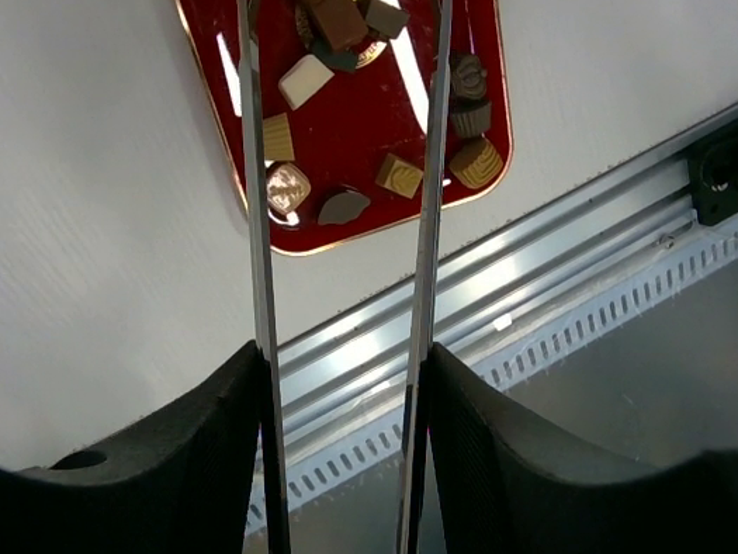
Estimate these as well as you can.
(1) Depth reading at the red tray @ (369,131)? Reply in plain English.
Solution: That's 32.9 cm.
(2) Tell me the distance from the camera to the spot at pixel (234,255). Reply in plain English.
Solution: It's 33.3 cm away.
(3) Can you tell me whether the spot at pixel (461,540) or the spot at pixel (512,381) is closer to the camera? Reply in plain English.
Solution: The spot at pixel (461,540) is in front.
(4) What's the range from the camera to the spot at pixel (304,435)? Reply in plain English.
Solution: Maybe 39.5 cm.
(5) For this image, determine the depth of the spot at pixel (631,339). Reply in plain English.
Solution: It's about 46.3 cm away.
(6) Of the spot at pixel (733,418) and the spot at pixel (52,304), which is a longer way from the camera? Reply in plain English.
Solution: The spot at pixel (733,418), I'd say.
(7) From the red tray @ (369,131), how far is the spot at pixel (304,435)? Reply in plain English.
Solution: roughly 21.6 cm
